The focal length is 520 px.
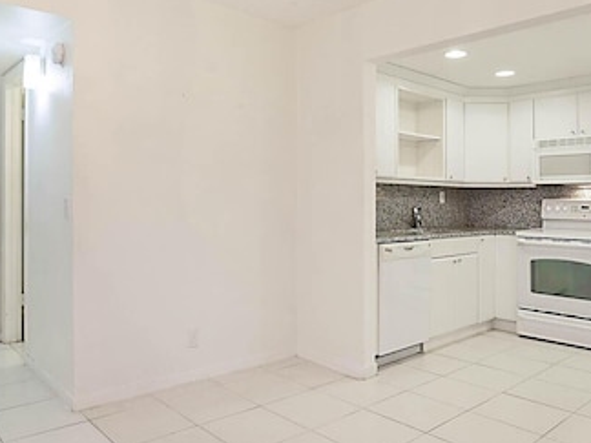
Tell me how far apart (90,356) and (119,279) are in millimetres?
464

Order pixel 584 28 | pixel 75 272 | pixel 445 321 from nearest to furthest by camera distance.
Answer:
pixel 75 272 → pixel 584 28 → pixel 445 321

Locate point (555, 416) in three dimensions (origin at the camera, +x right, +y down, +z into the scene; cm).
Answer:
(146, 109, 299)

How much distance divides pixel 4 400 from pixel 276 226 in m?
2.08

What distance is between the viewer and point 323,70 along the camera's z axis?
3807 mm

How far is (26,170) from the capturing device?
371cm

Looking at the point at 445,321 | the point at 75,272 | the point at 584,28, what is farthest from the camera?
the point at 445,321

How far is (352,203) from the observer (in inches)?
142

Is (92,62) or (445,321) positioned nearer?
(92,62)

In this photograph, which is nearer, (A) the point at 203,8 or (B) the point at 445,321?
(A) the point at 203,8

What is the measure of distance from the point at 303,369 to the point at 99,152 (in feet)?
6.75

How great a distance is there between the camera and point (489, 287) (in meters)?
4.92

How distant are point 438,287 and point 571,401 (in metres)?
1.36

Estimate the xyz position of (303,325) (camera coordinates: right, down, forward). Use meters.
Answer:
(0.06, 0.79, 4.02)

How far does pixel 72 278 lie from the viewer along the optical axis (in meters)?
2.96

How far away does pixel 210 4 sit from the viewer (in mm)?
3476

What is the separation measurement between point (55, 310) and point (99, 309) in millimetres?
390

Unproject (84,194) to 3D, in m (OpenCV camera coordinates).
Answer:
(-1.22, -0.16, 2.95)

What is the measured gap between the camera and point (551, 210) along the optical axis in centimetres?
508

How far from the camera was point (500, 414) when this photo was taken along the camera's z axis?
300 cm

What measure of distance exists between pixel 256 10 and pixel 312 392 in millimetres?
2635

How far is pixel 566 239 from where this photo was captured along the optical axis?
444 cm

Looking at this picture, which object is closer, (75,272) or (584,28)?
(75,272)
